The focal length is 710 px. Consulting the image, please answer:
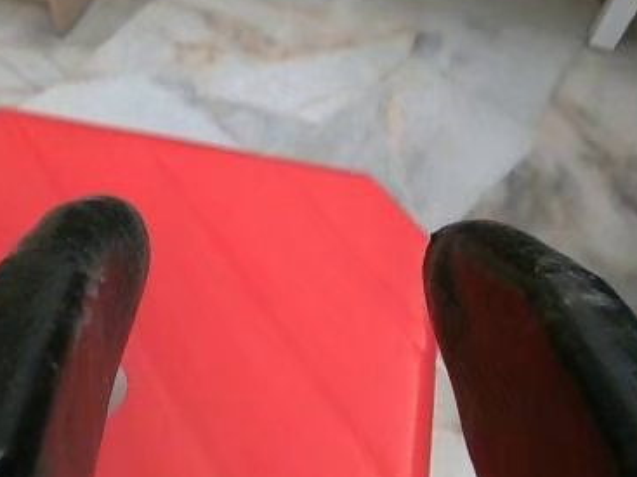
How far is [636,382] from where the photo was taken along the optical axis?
0.210 feet

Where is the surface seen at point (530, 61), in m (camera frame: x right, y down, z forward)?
(0.299, -0.253, 1.026)

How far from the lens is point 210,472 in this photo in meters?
0.254

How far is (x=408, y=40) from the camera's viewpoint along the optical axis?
1.026 metres

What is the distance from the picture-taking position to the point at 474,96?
38.45 inches

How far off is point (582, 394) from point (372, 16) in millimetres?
1043

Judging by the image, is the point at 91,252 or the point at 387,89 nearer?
the point at 91,252

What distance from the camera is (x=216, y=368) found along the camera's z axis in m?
0.277

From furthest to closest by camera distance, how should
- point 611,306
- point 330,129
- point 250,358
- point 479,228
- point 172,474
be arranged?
point 330,129 → point 250,358 → point 172,474 → point 479,228 → point 611,306

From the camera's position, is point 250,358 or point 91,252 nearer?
point 91,252

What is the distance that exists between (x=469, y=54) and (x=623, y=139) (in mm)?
235

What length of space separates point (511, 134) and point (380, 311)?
699 millimetres

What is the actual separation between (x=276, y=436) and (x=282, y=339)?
0.041 meters

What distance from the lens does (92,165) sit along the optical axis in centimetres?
32.6

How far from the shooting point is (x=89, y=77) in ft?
3.035

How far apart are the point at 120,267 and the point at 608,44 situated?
1.090 meters

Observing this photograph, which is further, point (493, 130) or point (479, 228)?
point (493, 130)

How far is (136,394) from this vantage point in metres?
0.265

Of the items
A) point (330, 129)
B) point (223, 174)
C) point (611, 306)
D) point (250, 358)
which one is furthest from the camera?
point (330, 129)

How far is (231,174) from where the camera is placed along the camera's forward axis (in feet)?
1.100

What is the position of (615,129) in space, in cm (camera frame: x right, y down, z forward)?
(39.0, -14.6, 96.8)

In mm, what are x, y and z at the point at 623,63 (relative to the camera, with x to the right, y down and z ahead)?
(433, -251, 1043)

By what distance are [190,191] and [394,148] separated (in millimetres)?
613
